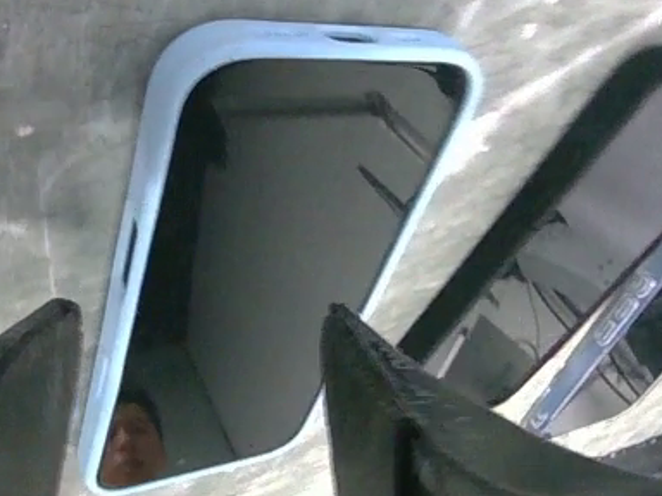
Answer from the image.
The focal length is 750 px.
Q1. Quick one: how much further out is the surface at (230, 305) than the surface at (371, 419)?
A) 84 millimeters B) 153 millimeters
A1. A) 84 millimeters

Q2. Quick one: how much further out is the surface at (550, 30) than the surface at (411, 99)?
A) 26 millimeters B) 6 millimeters C) 13 millimeters D) 52 millimeters
A2. A) 26 millimeters

Q3. Need depth of the surface at (95, 338) from the camera.
A) 116 millimeters B) 185 millimeters C) 73 millimeters
A3. B) 185 millimeters

Q4. Distance of the surface at (328, 283) from the lens?
A) 684 millimeters B) 368 millimeters C) 198 millimeters D) 1272 millimeters
A4. C) 198 millimeters

